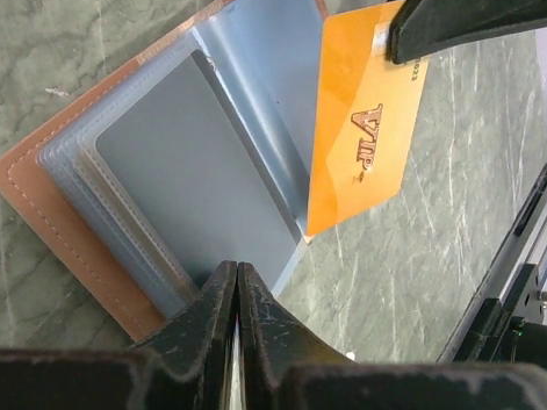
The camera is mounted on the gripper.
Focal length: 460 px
Looking at the spot at (198, 256) and the spot at (292, 232), the one further back is the spot at (292, 232).
Comparing how far the spot at (88, 163) and the spot at (465, 184) are from the camera, the nearer is the spot at (88, 163).
The range from the camera to the spot at (294, 6) is 19 centimeters.
Along the camera's viewing axis, the spot at (14, 59) is 12 centimeters out.
